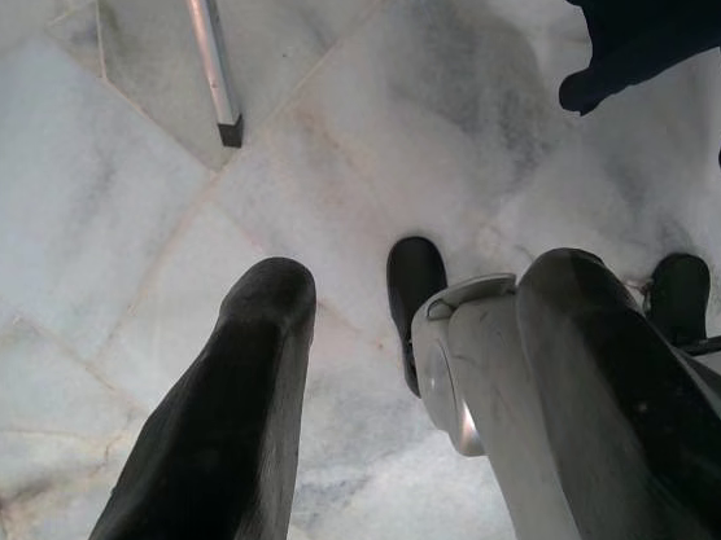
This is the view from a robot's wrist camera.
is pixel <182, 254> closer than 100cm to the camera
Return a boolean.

True

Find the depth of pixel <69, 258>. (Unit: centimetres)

62cm

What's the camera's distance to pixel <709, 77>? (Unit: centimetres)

58cm

